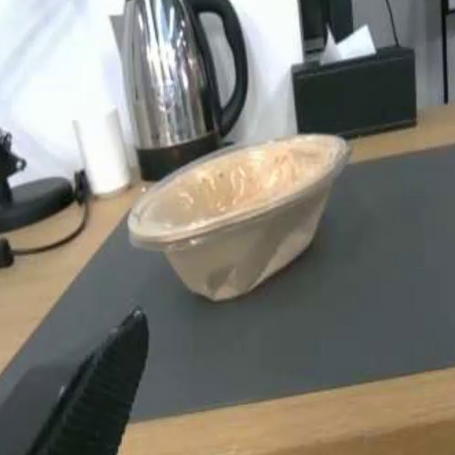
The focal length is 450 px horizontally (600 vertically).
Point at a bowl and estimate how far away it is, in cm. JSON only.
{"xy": [236, 215], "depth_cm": 30.7}
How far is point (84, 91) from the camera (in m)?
0.838
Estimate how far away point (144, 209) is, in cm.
35.9
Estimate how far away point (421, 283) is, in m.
0.333
